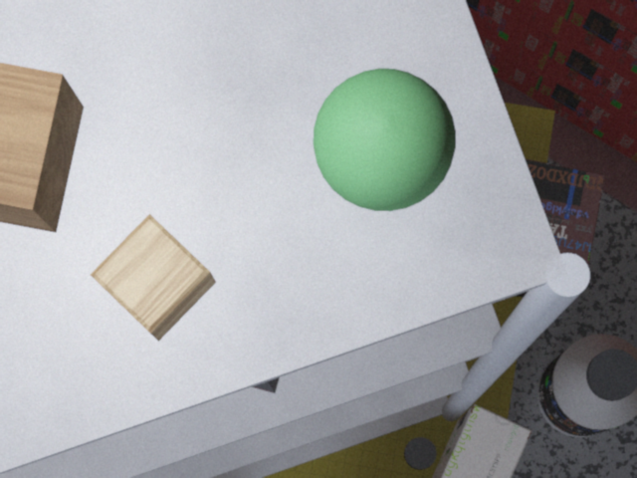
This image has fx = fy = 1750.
Looking at this photo, what's the depth of the cube at (153, 277)? Answer in a sentence. That's 516 mm.
How much farther into the scene does the cap at (420, 453) lie than the ball at (384, 139)? Answer in a sentence. It's 669 mm deeper.
Does the gap between the lens and the bottle at (590, 386) exceed 2000 mm? No
Point (551, 37) — depth? Answer in a sentence. Its depth is about 1925 mm.
As seen in the photo, which lies farther from the camera: point (577, 161) or point (216, 308)? Answer in a sentence. Point (577, 161) is the farther one.
What depth would a depth sensor at the camera report for point (224, 475)? Tell me briefly. 1181 mm.
How far back from the lens is point (314, 406)? Tell me briefly. About 751 mm.
